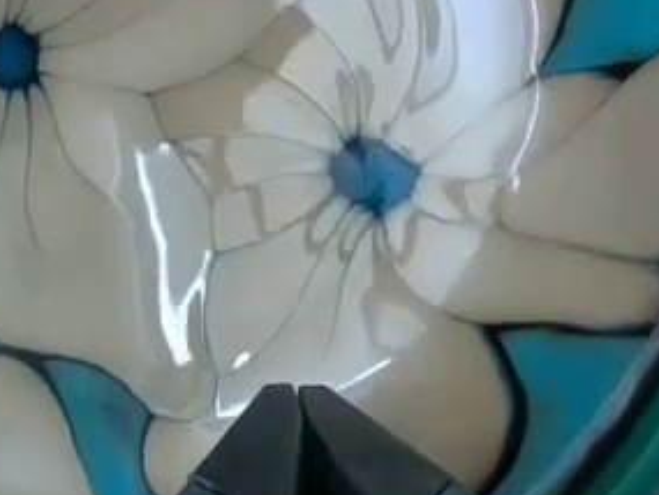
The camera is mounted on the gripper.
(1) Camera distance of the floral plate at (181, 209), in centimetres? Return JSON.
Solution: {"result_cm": 13.8}
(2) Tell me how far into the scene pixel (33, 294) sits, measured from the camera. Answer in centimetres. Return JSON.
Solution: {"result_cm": 13.6}
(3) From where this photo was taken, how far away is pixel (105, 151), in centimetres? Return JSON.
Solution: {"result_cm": 14.5}
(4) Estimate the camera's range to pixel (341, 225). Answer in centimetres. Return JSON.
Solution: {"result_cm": 13.3}
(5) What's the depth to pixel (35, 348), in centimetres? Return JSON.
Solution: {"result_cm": 13.2}
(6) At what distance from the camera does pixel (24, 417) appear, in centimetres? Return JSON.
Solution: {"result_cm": 12.7}
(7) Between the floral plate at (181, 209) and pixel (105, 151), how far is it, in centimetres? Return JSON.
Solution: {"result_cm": 2.2}
